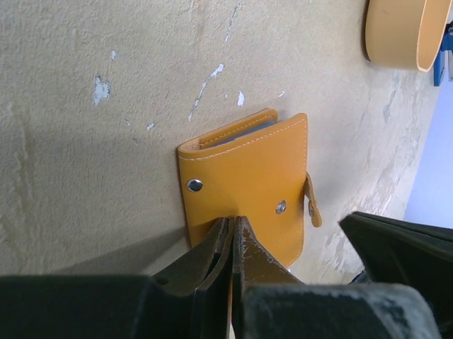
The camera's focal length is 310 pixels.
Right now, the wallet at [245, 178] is 2.3 centimetres from the gripper tips.
